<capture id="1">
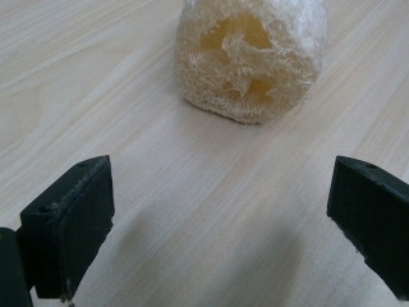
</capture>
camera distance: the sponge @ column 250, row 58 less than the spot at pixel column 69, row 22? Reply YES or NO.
YES
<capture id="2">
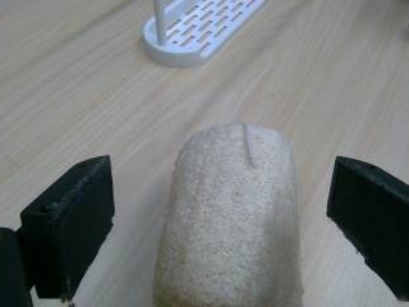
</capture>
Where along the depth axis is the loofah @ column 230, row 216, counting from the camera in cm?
10.9
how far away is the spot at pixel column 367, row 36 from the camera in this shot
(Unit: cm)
28.0
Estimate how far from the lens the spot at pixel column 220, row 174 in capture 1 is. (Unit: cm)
12.9
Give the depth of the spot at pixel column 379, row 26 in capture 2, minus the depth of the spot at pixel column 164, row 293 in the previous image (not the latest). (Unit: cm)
18.6
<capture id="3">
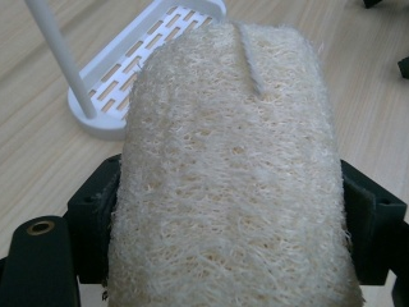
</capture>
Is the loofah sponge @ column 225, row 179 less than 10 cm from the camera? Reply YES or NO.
YES
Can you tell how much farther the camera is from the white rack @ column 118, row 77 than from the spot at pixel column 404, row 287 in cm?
15.3
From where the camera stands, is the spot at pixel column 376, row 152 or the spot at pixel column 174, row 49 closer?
spot at pixel column 174, row 49
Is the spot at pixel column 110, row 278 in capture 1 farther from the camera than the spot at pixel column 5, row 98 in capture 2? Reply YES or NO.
NO
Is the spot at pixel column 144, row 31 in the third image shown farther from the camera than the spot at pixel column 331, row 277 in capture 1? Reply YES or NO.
YES
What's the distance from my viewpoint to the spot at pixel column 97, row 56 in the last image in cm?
20.9
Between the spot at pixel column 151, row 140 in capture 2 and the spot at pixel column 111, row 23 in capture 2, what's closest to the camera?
spot at pixel column 151, row 140 in capture 2
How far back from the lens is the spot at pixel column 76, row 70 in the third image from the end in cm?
15.6
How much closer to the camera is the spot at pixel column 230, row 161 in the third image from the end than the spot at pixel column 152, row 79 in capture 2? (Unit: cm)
10.2
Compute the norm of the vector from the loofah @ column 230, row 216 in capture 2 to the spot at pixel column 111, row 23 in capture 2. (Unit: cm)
25.2
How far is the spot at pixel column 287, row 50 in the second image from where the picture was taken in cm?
26.2
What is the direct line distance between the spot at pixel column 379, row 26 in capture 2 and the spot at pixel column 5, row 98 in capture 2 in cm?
36.0
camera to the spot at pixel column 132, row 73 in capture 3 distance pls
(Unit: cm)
22.0
